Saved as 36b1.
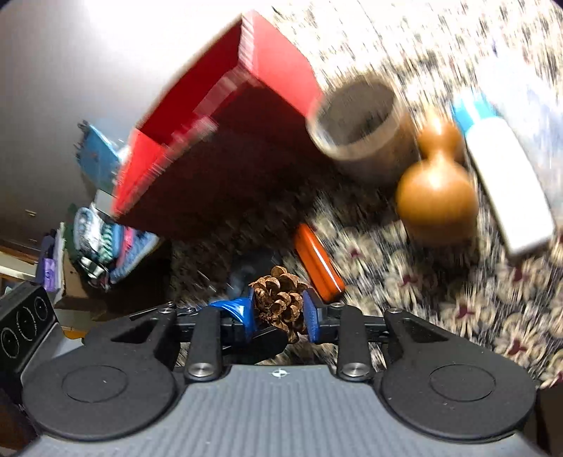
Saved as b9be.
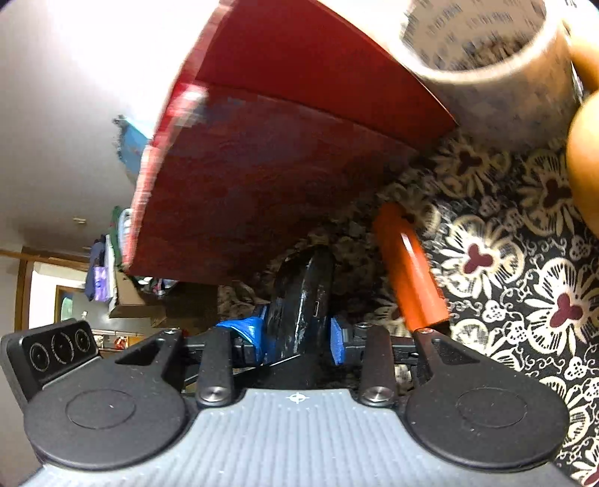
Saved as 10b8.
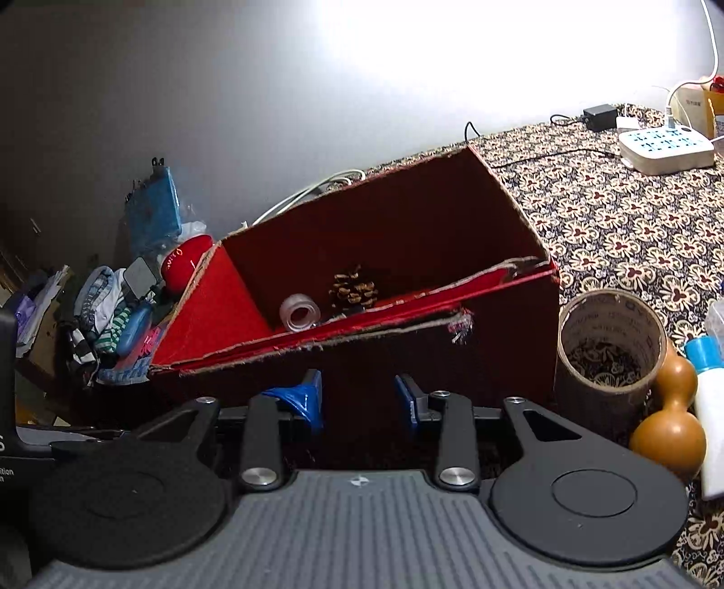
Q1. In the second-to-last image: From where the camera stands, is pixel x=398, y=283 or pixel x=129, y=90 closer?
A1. Pixel x=398, y=283

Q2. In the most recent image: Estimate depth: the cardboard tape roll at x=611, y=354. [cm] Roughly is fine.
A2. 21 cm

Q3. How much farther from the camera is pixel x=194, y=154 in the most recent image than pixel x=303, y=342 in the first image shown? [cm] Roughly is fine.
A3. 49 cm

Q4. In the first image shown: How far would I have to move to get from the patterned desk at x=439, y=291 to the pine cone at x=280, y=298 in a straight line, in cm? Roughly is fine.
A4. 10 cm

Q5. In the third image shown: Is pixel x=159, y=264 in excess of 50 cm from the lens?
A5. Yes

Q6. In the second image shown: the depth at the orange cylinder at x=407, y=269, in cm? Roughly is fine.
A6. 13 cm

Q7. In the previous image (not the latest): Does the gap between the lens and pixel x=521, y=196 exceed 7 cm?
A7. Yes

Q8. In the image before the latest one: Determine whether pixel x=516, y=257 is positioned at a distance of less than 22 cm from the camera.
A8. Yes

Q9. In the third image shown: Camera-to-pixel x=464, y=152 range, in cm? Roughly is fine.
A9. 27 cm

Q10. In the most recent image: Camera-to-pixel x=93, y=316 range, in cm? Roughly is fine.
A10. 55 cm

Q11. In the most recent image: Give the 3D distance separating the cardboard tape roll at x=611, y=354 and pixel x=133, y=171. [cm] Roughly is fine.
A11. 107 cm

